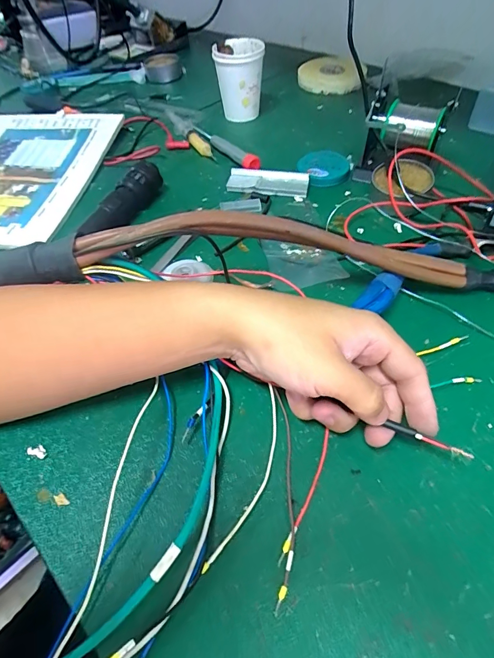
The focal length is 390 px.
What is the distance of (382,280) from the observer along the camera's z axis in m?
0.33

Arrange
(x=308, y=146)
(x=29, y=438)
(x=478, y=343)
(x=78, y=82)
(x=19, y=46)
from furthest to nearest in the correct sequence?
(x=19, y=46)
(x=78, y=82)
(x=308, y=146)
(x=478, y=343)
(x=29, y=438)

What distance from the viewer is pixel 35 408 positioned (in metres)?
0.27

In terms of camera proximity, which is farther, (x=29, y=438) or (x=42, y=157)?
(x=42, y=157)

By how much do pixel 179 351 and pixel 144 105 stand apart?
582 millimetres

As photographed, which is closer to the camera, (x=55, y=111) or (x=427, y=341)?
(x=427, y=341)

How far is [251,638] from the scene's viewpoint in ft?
0.68

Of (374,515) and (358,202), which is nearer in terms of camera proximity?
(374,515)

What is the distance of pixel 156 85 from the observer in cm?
73.4

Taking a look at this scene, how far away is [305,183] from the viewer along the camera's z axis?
18.34 inches

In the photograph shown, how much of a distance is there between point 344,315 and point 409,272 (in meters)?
0.14

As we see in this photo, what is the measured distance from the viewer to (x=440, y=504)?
9.57 inches

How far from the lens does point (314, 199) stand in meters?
0.46

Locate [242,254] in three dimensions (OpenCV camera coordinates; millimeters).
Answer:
(-5, -77, 400)

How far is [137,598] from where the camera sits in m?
0.21

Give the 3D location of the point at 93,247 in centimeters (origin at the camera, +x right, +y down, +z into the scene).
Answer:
(-10.9, -5.8, 27.5)

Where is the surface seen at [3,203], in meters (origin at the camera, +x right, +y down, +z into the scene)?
(-0.300, -0.155, 0.479)

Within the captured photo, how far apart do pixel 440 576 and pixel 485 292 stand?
0.24m

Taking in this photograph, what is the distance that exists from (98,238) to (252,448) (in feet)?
0.60

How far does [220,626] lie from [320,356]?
15.6cm

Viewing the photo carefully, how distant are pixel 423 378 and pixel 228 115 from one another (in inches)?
20.61

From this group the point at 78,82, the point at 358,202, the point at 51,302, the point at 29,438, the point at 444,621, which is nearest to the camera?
the point at 444,621

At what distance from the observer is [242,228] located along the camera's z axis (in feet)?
0.97
